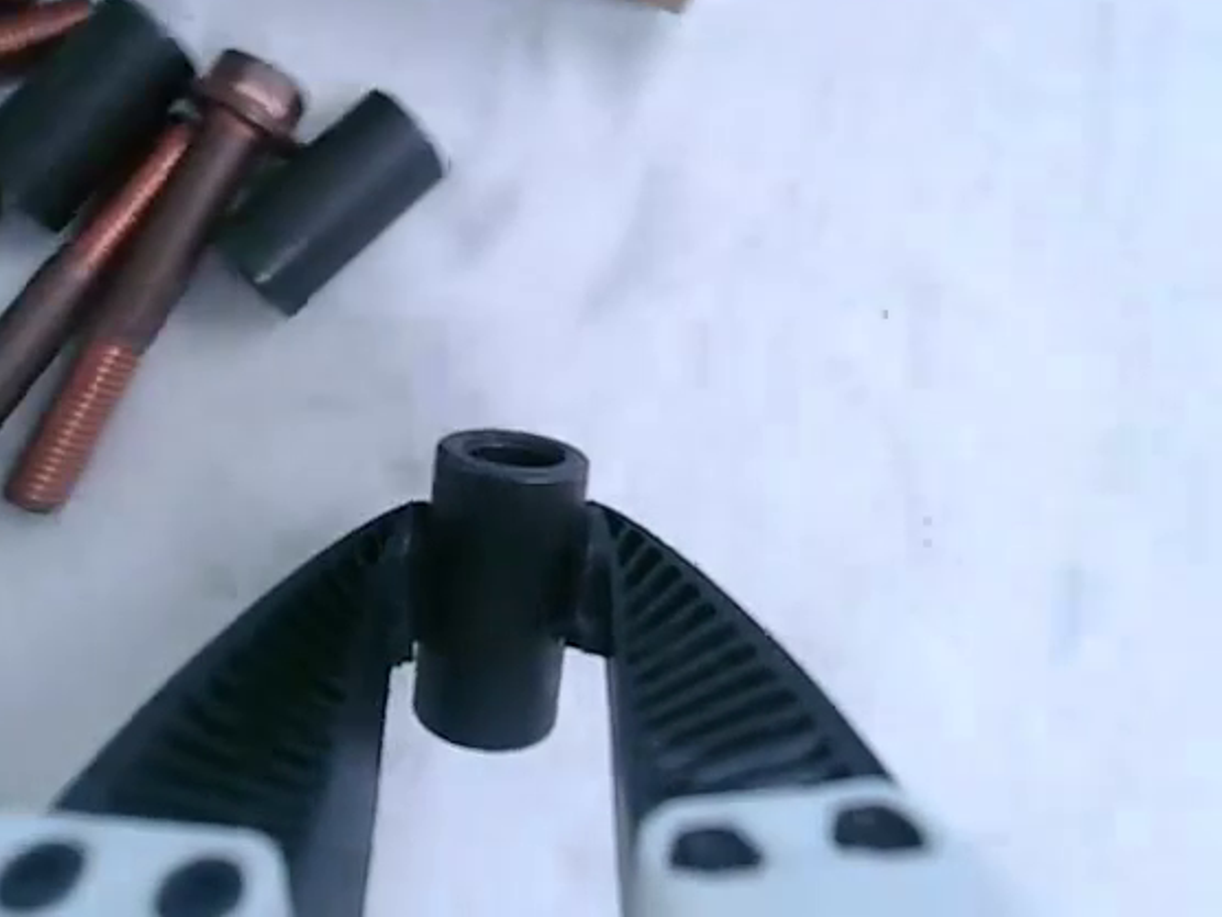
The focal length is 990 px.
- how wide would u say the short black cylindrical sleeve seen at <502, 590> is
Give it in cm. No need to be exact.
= 2
